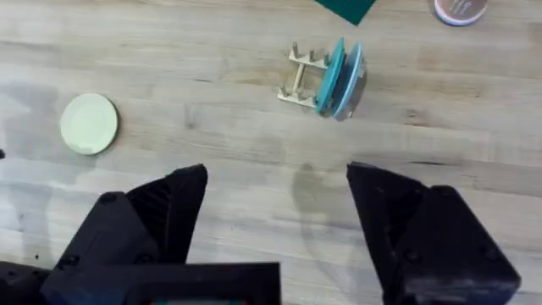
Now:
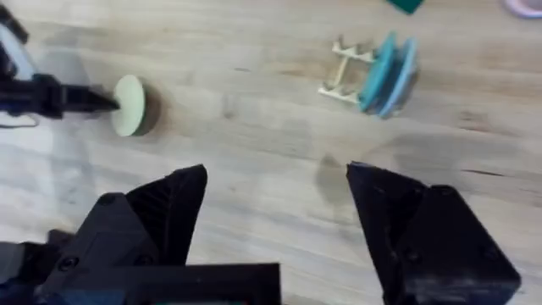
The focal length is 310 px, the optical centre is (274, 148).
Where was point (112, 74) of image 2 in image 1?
[70, 90]
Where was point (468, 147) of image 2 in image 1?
[415, 141]
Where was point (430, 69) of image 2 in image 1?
[376, 72]
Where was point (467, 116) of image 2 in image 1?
[411, 113]
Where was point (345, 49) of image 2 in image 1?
[299, 57]
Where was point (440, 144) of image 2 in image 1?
[391, 140]
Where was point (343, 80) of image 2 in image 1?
[300, 85]
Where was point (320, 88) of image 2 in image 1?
[279, 94]
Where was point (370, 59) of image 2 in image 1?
[323, 66]
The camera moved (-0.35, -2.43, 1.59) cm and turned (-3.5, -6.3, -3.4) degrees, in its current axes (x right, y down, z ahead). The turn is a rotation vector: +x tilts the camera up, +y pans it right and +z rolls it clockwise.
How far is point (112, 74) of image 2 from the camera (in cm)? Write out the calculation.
Match in image 1: (70, 90)
Lens distortion: small
Corrected for the turn = (70, 90) rotated by (3.5, 6.3, 3.4) degrees = (117, 64)
Shift in y = 64 - 74 = -10 px
Pixels from centre = 64 - 148 = -84 px
Depth = (focal length * move down - pixels from centre * move ahead) / shift = (310 * (-2.43) - (-84) * 1.59) / (-10) = (-753.3 - (-133.56)) / (-10) = -619.74 / (-10) = 62.0 cm
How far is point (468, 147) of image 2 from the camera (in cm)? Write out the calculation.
Match in image 1: (415, 141)
Lens distortion: small
Corrected for the turn = (415, 141) rotated by (3.5, 6.3, 3.4) degrees = (460, 131)
Shift in y = 131 - 147 = -16 px
Pixels from centre = 131 - 148 = -17 px
Depth = (focal length * move down - pixels from centre * move ahead) / shift = (310 * (-2.43) - (-17) * 1.59) / (-16) = (-753.3 - (-27.03)) / (-16) = -726.27 / (-16) = 45.4 cm
